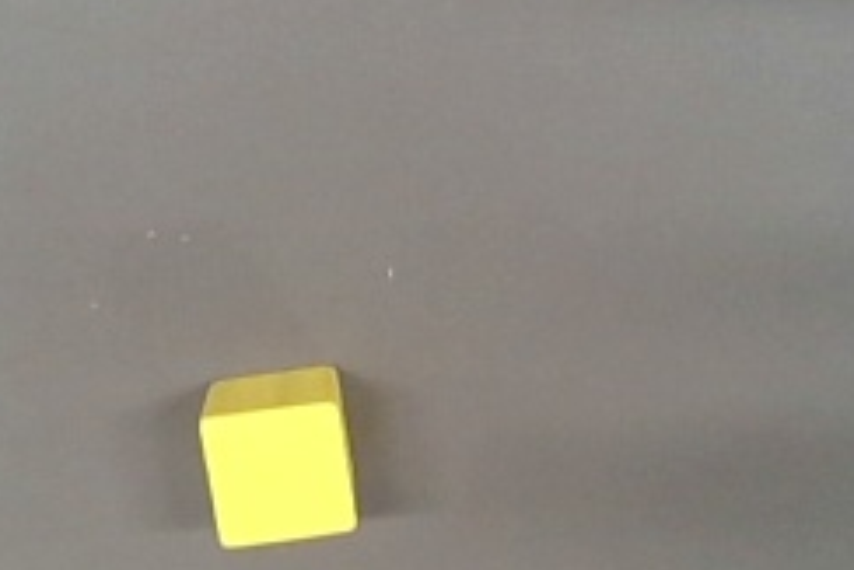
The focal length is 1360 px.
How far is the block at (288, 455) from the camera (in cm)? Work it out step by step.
Real size ~ 5.3 cm
Edge pixels: (203, 468), (352, 447)
Apparent size = sqrt((352 - 203)**2 + (468 - 447)**2) = 150 px
Depth = focal length * real size / apparent size = 1360 * 5.3 / 150 = 48.1 cm
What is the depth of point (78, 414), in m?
0.522
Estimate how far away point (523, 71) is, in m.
0.495
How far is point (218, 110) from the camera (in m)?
0.498
